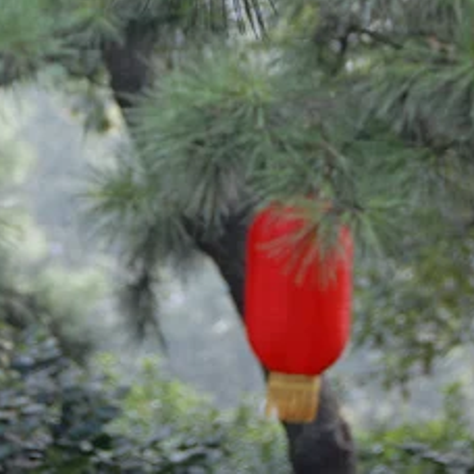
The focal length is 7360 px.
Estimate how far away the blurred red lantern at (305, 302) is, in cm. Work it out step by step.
Edge pixels: (300, 211), (293, 424)
True size ≈ 30.6 cm
Size in the image = √((300 - 293)² + (424 - 211)²) = 213 px
Distance from the camera = focal length · true size / size in the image = 7360 · 30.6 / 213 = 1057.4 cm
